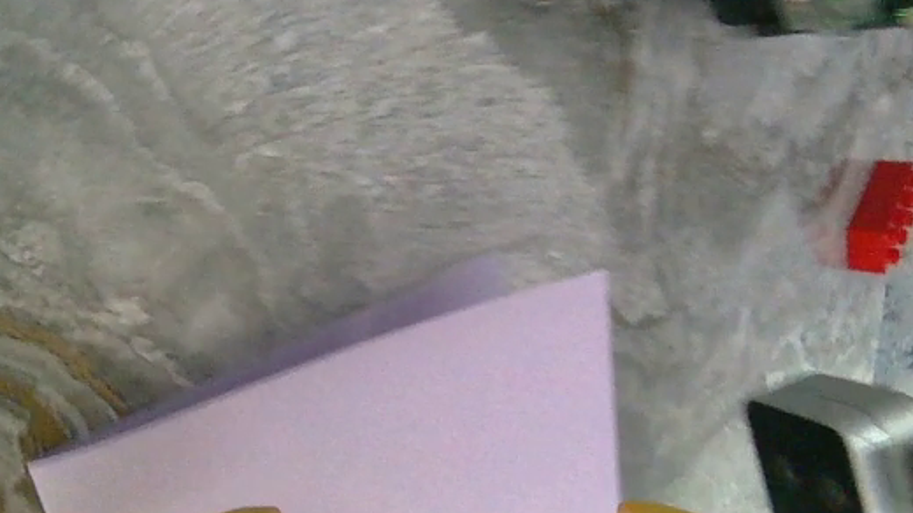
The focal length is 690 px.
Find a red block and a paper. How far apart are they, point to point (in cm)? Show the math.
Red block: pixel (882, 220), depth ≈ 37.9 cm
Paper: pixel (434, 459), depth ≈ 15.1 cm
Difference across the image ≈ 25.9 cm
Depth difference = 37.9 - 15.1 = 22.8 cm
Straight-line distance = sqrt(difference across the image^2 + depth difference^2) = sqrt(25.9^2 + 22.8^2) = 34.5 cm
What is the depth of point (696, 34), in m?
0.212
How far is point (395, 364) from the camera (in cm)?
13.8
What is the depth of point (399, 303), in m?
0.137
